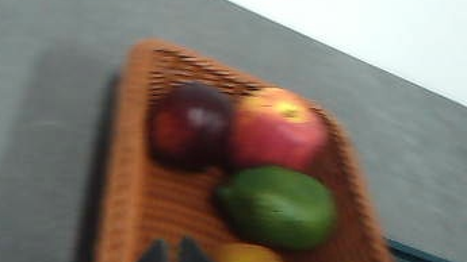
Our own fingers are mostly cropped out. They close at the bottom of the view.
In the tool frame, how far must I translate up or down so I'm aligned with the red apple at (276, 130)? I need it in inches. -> Shift 3.8 in down.
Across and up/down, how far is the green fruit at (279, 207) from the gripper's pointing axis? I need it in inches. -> Shift 2.7 in right and 5.2 in down.
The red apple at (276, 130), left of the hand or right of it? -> Right, I think.
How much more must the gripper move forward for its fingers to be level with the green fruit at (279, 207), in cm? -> I'd say 25.2 cm.
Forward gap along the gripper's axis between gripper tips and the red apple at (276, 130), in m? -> The red apple at (276, 130) is 0.303 m ahead.
